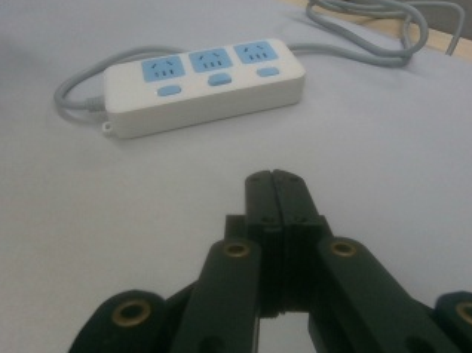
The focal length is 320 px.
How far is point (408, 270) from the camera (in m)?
0.191
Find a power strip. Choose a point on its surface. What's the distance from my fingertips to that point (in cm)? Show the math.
Where the fingertips would meet: at (268, 199), depth ≈ 11.2 cm
Power strip: at (187, 89), depth ≈ 25.6 cm
Ahead = object depth - fingertip depth = 25.6 - 11.2 = 14.4 cm
Right of the fingertips ≈ -5.2 cm
Down from the fingertips ≈ -7.7 cm
Straight-line distance = sqrt(ahead^2 + right^2 + down^2) = sqrt(14.4^2 + (-5.2)^2 + (-7.7)^2) = 17.1 cm
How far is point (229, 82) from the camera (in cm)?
26.1
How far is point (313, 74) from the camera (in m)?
0.319
